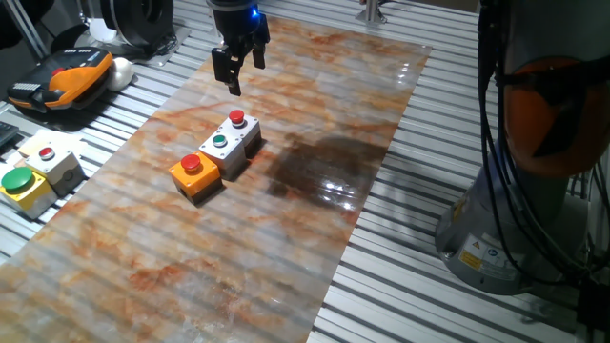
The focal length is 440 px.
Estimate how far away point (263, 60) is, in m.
0.84
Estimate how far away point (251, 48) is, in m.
0.79
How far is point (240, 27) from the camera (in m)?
0.71
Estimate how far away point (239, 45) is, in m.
0.75
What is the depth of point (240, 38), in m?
0.74
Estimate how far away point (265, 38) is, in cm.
82.3
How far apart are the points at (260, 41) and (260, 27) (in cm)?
3.0
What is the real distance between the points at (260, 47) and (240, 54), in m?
0.06
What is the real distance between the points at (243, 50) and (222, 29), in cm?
5.0
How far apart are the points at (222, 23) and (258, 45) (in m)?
0.10
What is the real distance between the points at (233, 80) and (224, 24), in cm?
10.1
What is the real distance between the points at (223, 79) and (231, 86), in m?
0.03
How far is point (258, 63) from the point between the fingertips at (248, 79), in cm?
4.3
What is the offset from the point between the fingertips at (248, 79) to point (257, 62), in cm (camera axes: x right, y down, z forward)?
1.6, -3.7, 1.7
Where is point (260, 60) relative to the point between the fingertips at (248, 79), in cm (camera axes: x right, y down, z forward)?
2.2, -3.9, 1.0
